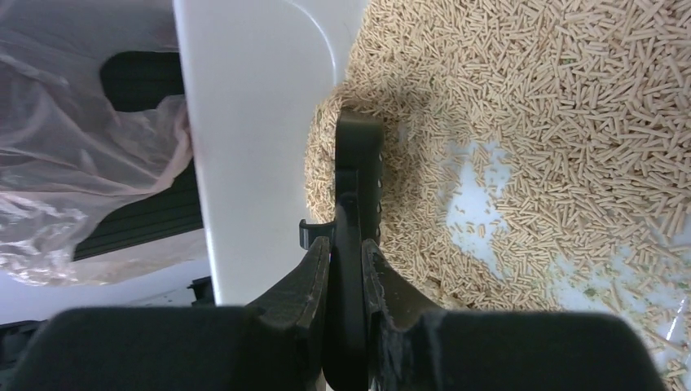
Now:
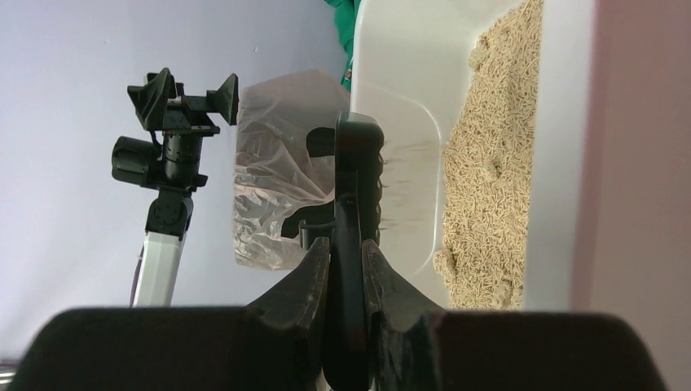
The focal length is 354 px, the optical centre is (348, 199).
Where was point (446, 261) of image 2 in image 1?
hidden
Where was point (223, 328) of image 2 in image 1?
on the gripper
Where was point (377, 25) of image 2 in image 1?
out of view
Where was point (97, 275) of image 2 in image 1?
out of view
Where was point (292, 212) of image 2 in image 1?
[94, 224]
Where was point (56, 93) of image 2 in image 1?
out of view
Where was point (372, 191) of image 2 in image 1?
on the gripper
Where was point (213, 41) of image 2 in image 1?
out of view
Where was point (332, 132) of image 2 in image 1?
[148, 60]
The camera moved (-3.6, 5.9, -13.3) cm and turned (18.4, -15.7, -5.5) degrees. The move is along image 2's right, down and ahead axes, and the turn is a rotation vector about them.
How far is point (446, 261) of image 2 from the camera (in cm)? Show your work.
In image 1: hidden, so can't triangulate
Estimated depth ~ 39.6 cm
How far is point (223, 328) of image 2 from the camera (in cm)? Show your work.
In image 1: it moves with the camera, so can't triangulate
Estimated depth ~ 3.3 cm
